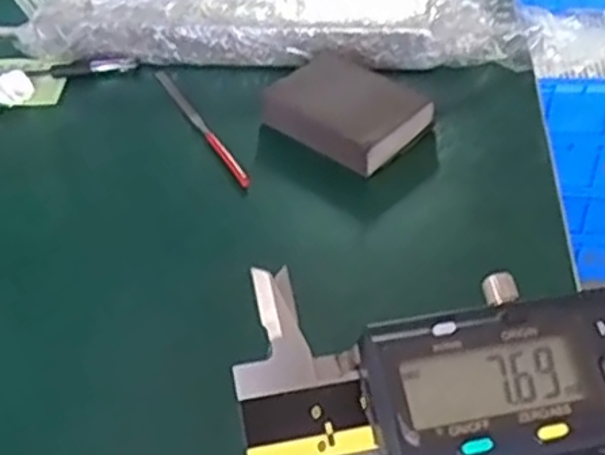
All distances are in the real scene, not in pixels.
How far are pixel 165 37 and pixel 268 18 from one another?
7.7 centimetres

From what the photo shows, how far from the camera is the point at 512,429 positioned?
0.144 metres

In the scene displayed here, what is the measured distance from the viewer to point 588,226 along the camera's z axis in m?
1.296

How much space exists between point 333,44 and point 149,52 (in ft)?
0.451

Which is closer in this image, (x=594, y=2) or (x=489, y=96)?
(x=489, y=96)

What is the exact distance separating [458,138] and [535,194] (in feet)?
0.221

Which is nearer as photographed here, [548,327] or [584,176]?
[548,327]

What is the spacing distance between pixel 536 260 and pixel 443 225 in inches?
2.33

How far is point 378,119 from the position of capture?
52.2 cm

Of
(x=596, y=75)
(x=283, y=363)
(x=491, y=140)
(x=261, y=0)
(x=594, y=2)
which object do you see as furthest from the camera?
(x=594, y=2)

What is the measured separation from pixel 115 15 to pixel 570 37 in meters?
0.841

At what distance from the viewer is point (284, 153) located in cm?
53.4

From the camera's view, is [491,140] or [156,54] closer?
[491,140]

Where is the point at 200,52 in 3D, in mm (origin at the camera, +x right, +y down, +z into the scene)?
(-74, -128, 607)

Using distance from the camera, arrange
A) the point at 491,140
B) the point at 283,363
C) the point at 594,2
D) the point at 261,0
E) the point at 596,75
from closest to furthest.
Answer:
the point at 283,363, the point at 491,140, the point at 261,0, the point at 596,75, the point at 594,2

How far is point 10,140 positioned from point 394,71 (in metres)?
0.282

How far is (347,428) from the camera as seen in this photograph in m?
0.148

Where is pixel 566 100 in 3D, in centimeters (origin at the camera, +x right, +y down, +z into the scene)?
(37.5, -18.0, 117.8)

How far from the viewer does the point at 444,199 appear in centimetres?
50.4

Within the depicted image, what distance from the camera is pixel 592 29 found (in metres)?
1.260

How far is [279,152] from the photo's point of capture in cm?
53.4

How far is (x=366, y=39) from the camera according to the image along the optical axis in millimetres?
584

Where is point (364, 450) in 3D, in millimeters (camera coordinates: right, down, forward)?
(11, 39, 146)
